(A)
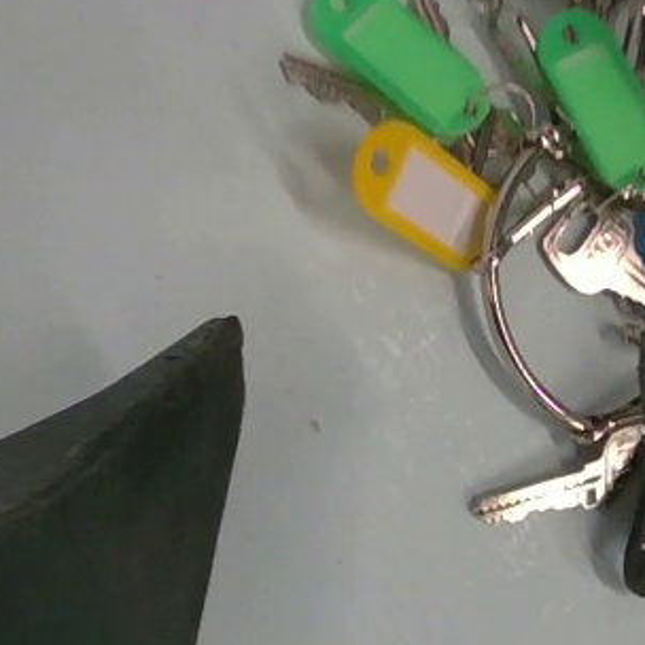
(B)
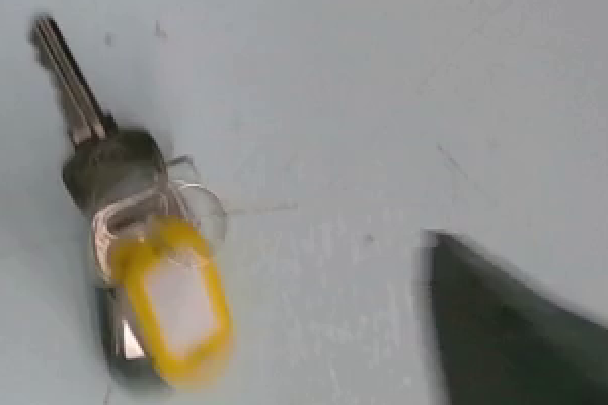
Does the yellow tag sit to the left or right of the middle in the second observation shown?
Left
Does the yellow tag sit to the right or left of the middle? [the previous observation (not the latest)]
Right
